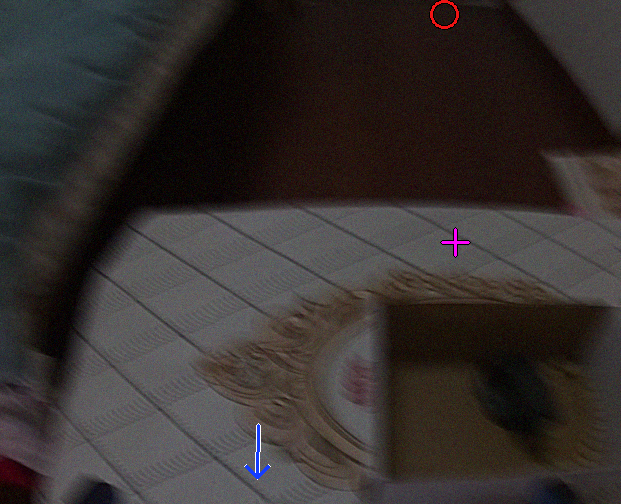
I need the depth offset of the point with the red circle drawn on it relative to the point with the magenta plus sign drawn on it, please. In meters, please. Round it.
1.59 metres.

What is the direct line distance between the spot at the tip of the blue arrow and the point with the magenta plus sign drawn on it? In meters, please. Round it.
0.27 metres.

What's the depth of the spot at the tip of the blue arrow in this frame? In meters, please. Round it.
0.31 metres.

